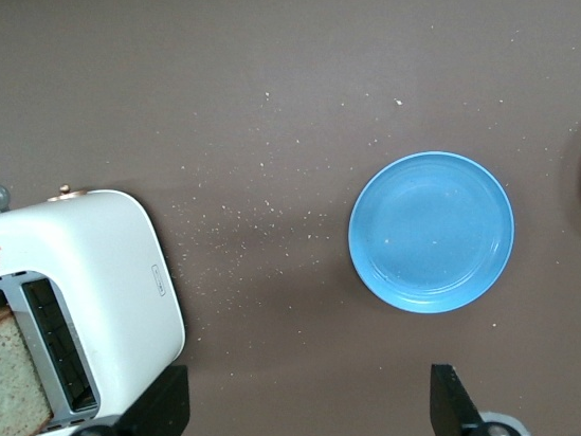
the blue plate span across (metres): 0.198
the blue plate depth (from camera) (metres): 0.507
